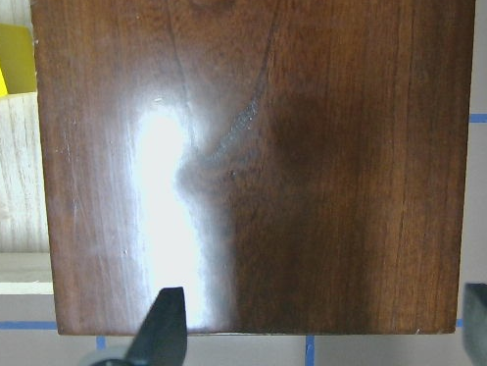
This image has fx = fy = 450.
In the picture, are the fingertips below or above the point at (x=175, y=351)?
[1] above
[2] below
[1]
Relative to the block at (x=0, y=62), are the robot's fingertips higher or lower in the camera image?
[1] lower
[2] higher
[1]
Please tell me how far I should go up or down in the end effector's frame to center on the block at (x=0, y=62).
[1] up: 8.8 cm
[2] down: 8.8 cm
[1]
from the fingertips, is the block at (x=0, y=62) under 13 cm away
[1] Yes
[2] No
[2]
